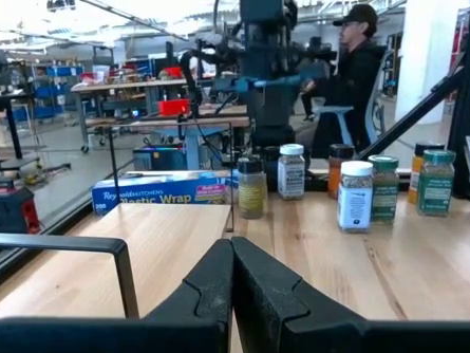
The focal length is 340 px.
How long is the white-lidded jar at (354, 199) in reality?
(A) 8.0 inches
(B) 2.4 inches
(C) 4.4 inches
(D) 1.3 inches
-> (C) 4.4 inches
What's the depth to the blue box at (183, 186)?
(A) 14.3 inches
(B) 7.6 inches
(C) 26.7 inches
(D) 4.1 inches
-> (C) 26.7 inches
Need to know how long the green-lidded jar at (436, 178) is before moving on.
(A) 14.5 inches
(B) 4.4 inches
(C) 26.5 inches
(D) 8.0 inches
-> (B) 4.4 inches
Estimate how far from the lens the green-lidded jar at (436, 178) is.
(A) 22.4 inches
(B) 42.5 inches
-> (A) 22.4 inches
